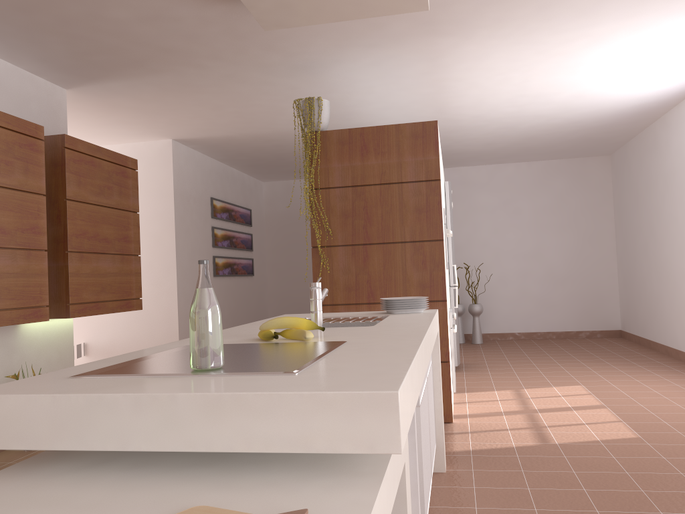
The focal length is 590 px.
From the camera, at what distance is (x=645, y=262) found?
6900mm

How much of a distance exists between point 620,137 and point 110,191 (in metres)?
5.77

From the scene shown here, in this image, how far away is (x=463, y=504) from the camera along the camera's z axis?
251cm

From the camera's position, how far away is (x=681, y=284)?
19.2ft

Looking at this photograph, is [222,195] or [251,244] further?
[251,244]

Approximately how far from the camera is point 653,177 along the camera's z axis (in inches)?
255

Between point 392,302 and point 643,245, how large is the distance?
5299mm

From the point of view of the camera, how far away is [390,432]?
95 cm

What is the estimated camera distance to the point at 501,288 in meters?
8.40

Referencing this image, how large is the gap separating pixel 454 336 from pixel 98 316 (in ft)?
12.2

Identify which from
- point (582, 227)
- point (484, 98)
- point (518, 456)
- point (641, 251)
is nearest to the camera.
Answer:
point (518, 456)

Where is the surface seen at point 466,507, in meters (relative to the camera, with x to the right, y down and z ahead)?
(0.52, 1.05, 2.48)

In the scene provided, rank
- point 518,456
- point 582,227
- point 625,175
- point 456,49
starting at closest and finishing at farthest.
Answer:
point 518,456 < point 456,49 < point 625,175 < point 582,227

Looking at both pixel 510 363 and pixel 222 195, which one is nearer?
pixel 510 363

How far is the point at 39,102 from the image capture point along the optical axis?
4.19 metres

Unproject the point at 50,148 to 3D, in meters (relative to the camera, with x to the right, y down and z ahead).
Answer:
(-1.91, -0.71, 3.88)

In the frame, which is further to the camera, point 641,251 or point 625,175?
point 625,175

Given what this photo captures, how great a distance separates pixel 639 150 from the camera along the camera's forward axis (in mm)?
6935

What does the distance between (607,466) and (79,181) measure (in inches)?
142

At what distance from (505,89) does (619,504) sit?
352cm

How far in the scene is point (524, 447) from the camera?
3282 mm

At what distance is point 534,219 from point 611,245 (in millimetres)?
1082

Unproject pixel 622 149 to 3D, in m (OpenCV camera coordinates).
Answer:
(3.59, -1.38, 7.60)
